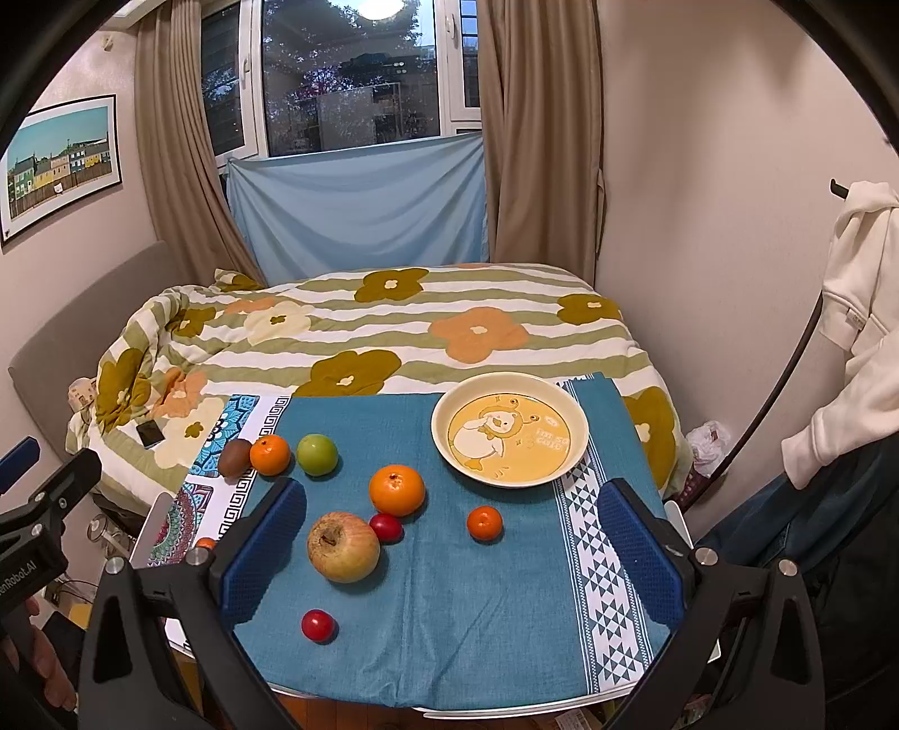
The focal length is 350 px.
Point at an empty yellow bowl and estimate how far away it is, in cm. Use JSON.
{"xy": [510, 437], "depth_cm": 44.4}
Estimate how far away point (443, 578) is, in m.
0.305
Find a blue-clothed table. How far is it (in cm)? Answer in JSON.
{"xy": [505, 645], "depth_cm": 24.5}
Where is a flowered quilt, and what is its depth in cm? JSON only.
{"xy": [393, 325], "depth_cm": 104.2}
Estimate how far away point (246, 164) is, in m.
1.220
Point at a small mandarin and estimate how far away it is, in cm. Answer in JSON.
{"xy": [484, 522], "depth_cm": 32.5}
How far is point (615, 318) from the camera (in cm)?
99.8
